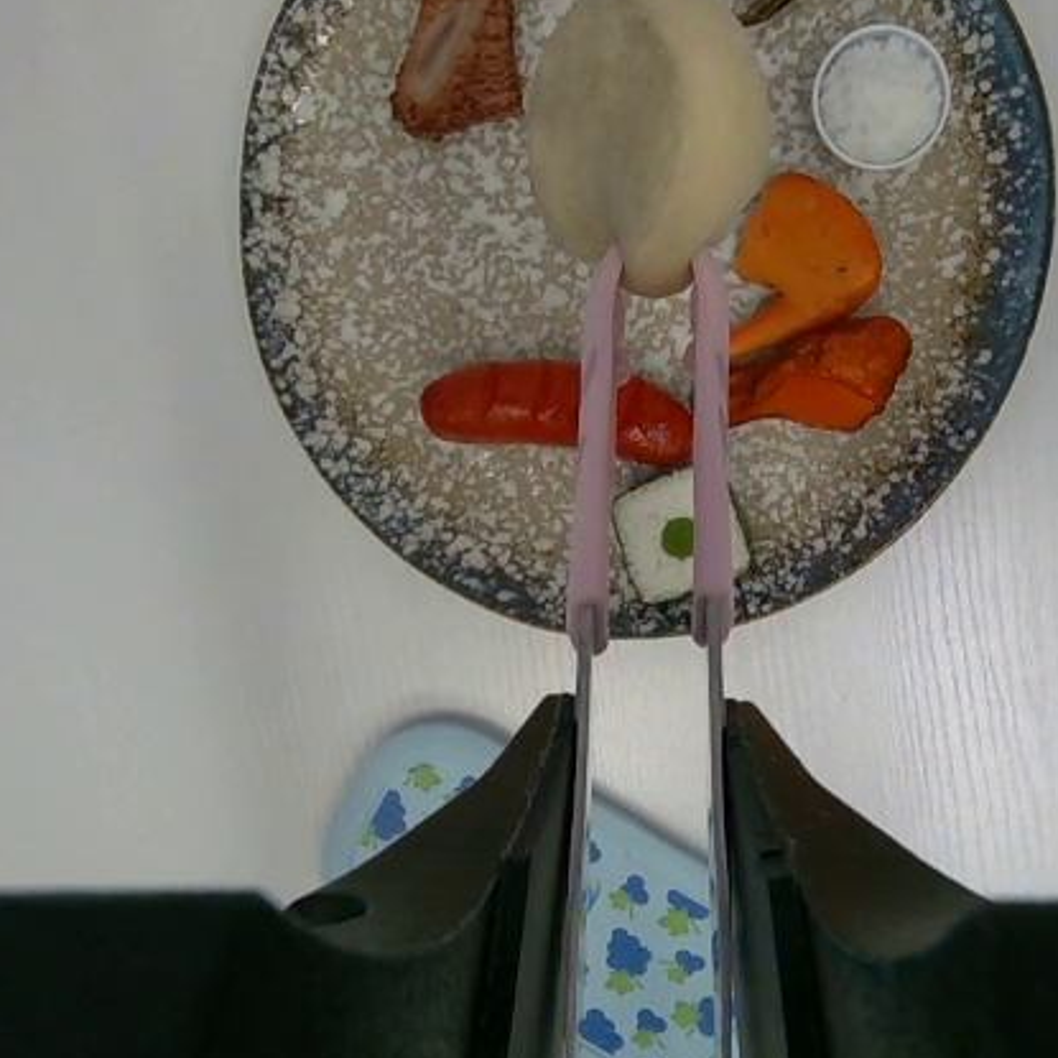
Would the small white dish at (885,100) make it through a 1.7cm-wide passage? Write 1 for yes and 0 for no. 0
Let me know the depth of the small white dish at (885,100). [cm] 30.1cm
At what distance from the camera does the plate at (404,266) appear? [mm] 350mm
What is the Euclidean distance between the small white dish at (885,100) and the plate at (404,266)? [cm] 17.1cm
